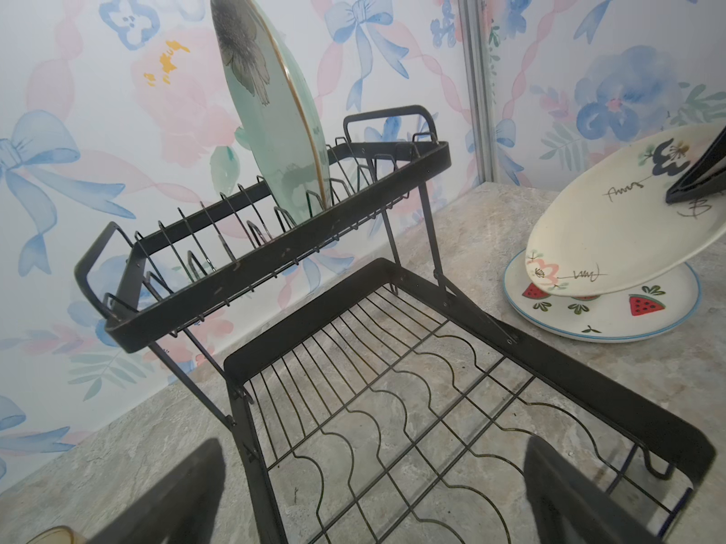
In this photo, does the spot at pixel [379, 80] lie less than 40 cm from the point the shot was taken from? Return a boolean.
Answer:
False
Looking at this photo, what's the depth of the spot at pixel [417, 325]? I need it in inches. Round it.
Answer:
18 in.
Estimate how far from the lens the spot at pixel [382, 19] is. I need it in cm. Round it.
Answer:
58 cm.
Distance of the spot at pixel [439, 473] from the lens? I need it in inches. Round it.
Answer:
11 in.
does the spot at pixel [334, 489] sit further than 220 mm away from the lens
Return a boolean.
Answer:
True
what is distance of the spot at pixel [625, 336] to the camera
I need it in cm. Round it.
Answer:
31 cm.
